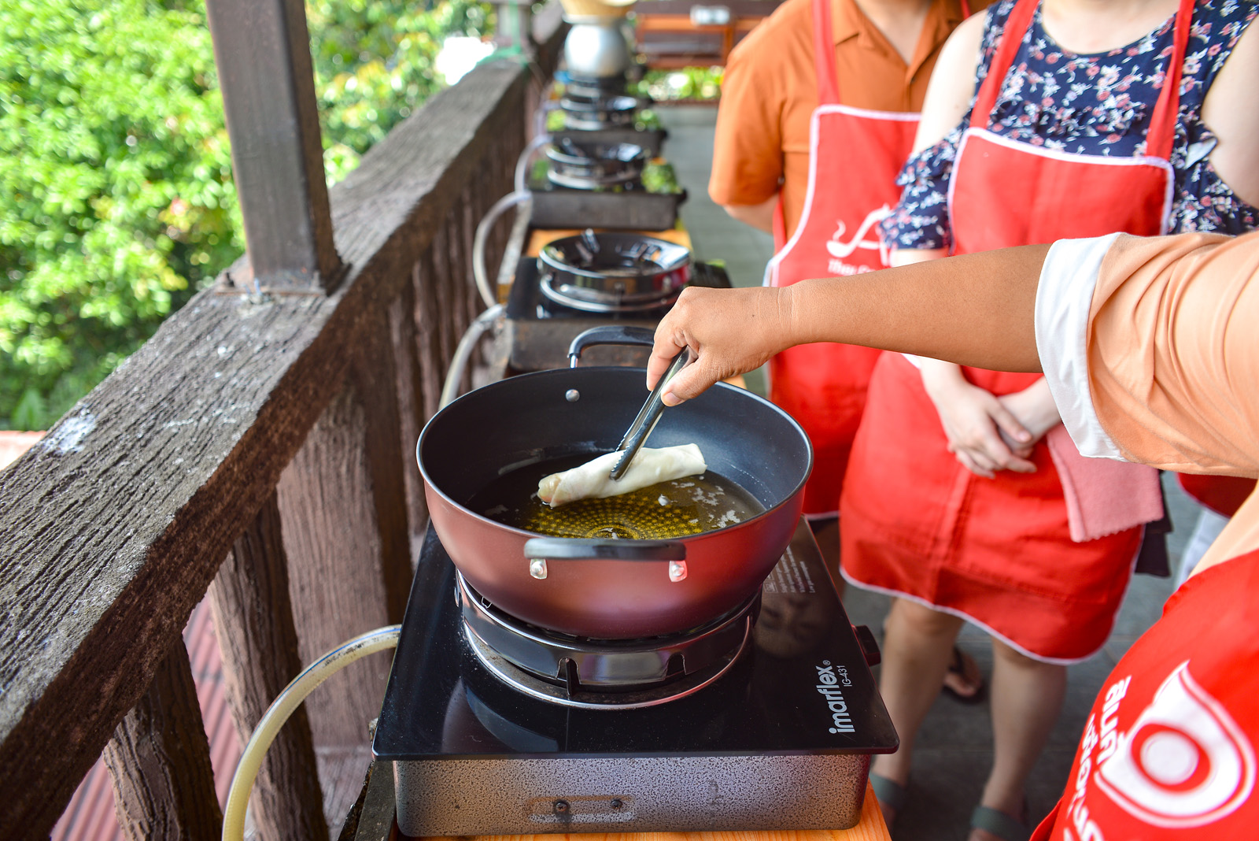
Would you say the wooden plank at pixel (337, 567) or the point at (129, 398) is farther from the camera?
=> wooden plank at pixel (337, 567)
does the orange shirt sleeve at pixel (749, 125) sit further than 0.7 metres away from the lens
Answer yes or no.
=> yes
